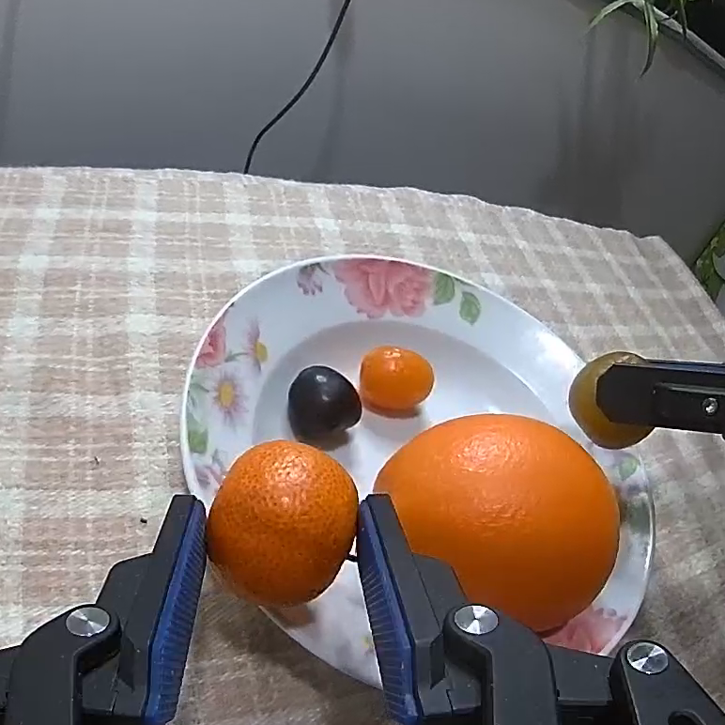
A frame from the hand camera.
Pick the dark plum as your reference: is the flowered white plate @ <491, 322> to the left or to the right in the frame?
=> Right.
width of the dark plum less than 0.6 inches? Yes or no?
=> No.
